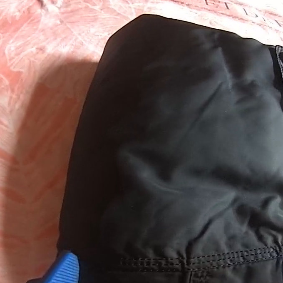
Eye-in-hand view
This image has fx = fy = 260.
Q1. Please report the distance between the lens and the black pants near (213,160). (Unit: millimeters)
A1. The camera is 141 millimeters from the black pants near (213,160).

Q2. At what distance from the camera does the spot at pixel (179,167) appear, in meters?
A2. Approximately 0.139 meters.

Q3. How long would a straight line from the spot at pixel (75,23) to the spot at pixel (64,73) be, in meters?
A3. The distance is about 0.123 meters.

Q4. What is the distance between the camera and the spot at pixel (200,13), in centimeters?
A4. Somewhere near 41.9 centimeters.

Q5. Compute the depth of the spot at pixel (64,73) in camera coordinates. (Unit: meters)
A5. Somewhere near 0.286 meters.

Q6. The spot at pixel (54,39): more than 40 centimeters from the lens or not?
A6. No

